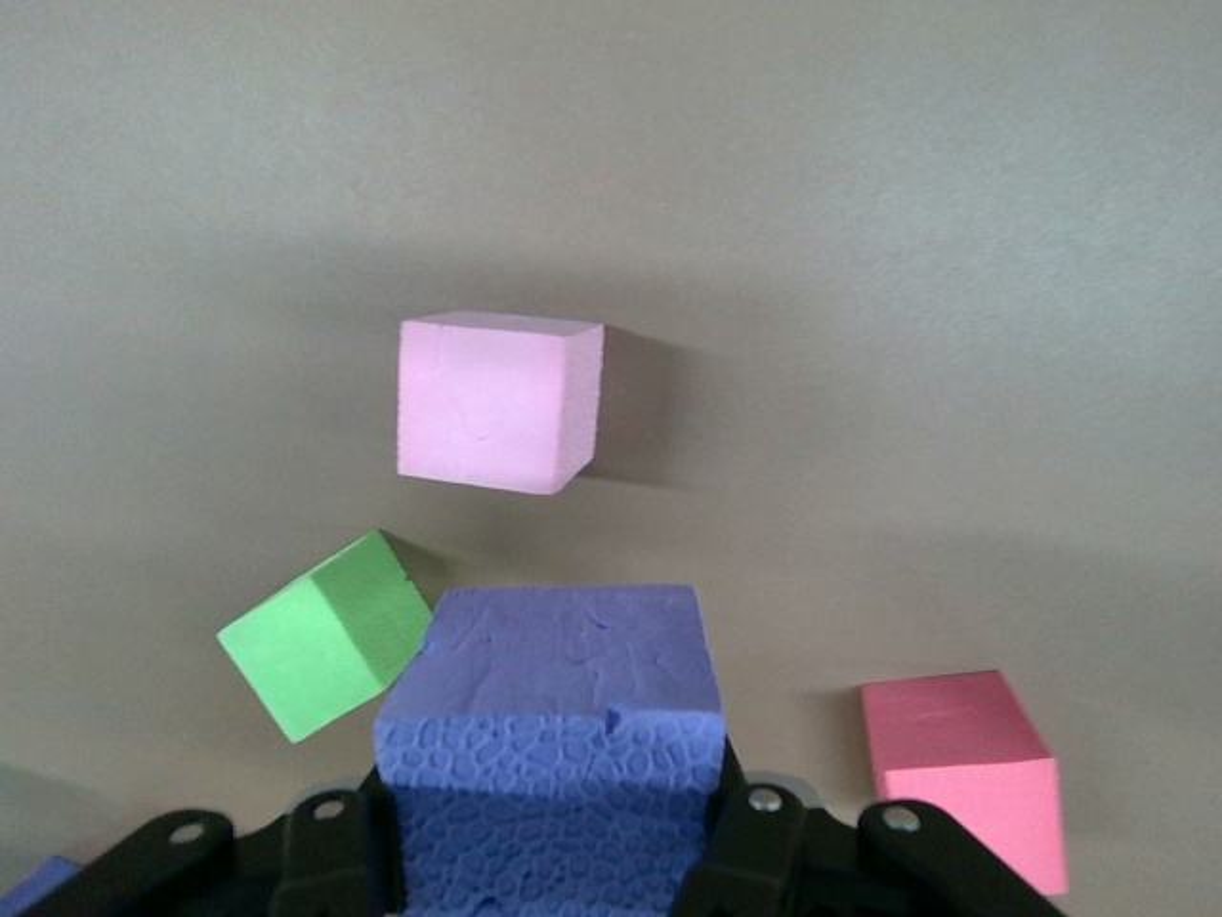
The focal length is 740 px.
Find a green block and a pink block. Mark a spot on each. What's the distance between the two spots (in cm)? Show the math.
Green block: pixel (323, 629), depth ~ 31.2 cm
Pink block: pixel (499, 402), depth ~ 26.9 cm
Difference in the image plane ~ 12.3 cm
Depth difference = 31.2 - 26.9 = 4.3 cm
Distance = sqrt(difference in the image plane**2 + depth difference**2) = sqrt(12.3**2 + 4.3**2) = 13.0 cm
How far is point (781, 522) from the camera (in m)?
0.319
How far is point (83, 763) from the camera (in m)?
0.441
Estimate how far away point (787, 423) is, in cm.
30.8
